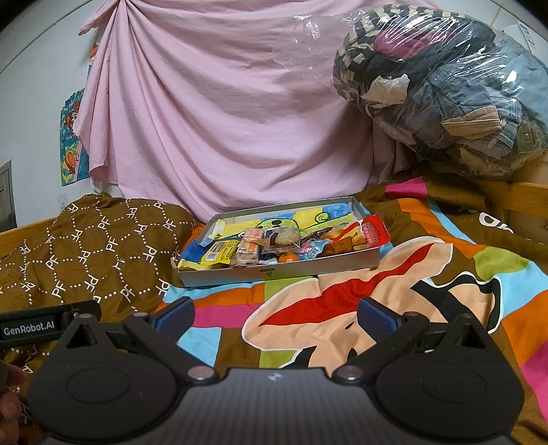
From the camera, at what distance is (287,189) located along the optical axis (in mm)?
643

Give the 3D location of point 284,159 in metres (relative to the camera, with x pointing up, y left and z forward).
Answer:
(0.202, -0.020, 0.634)

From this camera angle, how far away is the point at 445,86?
31.0 centimetres

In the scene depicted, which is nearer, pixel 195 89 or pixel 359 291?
pixel 359 291

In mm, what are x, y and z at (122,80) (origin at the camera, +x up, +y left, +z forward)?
(488, 478, 570)

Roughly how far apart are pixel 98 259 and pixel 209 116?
18.27 inches

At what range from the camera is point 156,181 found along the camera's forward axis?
2.097ft

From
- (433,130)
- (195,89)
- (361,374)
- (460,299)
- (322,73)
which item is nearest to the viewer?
(361,374)

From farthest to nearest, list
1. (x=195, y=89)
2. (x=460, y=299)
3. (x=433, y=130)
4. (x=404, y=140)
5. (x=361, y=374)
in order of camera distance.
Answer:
(x=195, y=89), (x=404, y=140), (x=433, y=130), (x=460, y=299), (x=361, y=374)

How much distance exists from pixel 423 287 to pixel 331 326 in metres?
0.13

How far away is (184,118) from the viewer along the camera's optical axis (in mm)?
639

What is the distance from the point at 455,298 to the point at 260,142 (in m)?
0.58

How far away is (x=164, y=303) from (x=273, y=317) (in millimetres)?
203

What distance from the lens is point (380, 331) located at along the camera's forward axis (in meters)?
0.10

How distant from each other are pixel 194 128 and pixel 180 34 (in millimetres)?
344

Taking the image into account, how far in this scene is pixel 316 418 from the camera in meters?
0.04

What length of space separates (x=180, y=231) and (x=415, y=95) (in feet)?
1.84

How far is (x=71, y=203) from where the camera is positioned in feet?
1.62

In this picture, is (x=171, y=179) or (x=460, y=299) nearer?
(x=460, y=299)

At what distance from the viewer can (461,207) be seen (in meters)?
0.41

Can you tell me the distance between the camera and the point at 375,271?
382mm

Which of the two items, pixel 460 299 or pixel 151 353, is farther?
pixel 460 299

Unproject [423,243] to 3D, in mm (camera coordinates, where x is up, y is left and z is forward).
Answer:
(-8, -221, 337)
